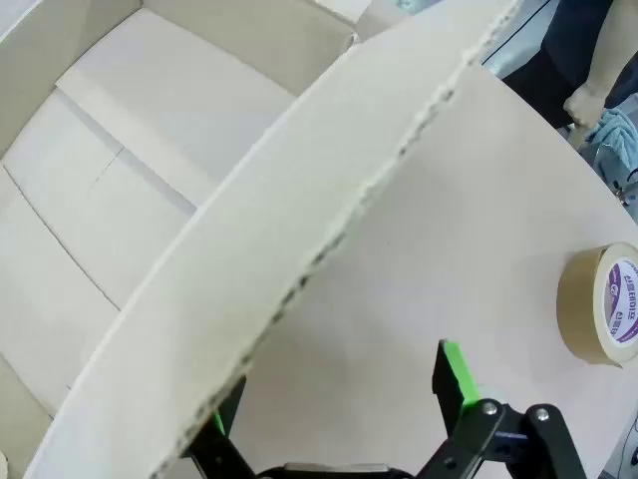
Would you say the spot at column 503, row 99 sits under 10 centimetres away from the camera?
A. No B. Yes
-> A
Would you say the spot at column 98, row 237 sits under 20 centimetres away from the camera?
A. Yes B. No
-> B
Would you say the spot at column 349, row 291 sits under 44 centimetres away from the camera?
A. No B. Yes
-> B
Would you say the spot at column 58, row 259 sits under 10 centimetres away from the camera?
A. Yes B. No
-> B
Would you say the spot at column 437, row 293 sits under 40 centimetres away from the camera?
A. No B. Yes
-> B
